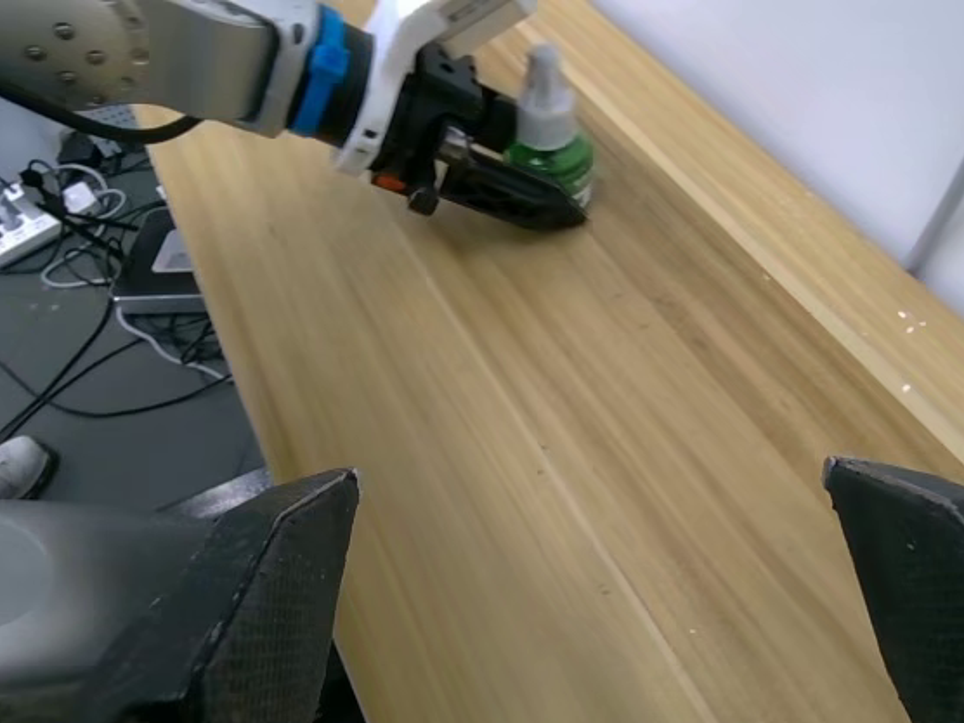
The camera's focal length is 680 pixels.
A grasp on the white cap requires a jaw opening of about 1.0 in.
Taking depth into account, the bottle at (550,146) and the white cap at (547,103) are 0.8 in apart.
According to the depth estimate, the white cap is 12.4 in from the camera.
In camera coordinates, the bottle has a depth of 12.8 in.
